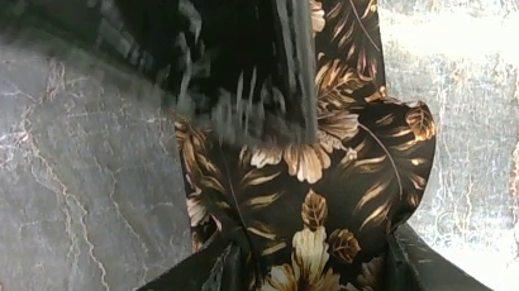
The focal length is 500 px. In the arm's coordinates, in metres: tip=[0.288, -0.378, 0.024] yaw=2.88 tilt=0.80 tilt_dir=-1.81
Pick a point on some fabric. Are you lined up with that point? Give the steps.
Fabric: at (313, 210)
Spot straight below the gripper: (319, 218)
Error right in the picture ≈ 0.000 m
Error up in the picture ≈ 0.010 m
Picture right, in the arm's axes = (cos(yaw), sin(yaw)) = (cos(2.88), sin(2.88)) = (-0.966, 0.259)
Picture up, in the arm's axes = (-sin(yaw), cos(yaw)) = (-0.259, -0.966)
Move = error right × picture right + error up × picture up = 0.000 × (-0.966, 0.259) + 0.010 × (-0.259, -0.966) = (-0.003, -0.010) m
New position = tip + move = (0.288, -0.378) + (-0.003, -0.010) = (0.285, -0.388) m
Distance to move = √((-0.003)² + (-0.010)²) = 0.010 m
Lined up (within 0.02 m)? 0.010 < 0.02, so yes
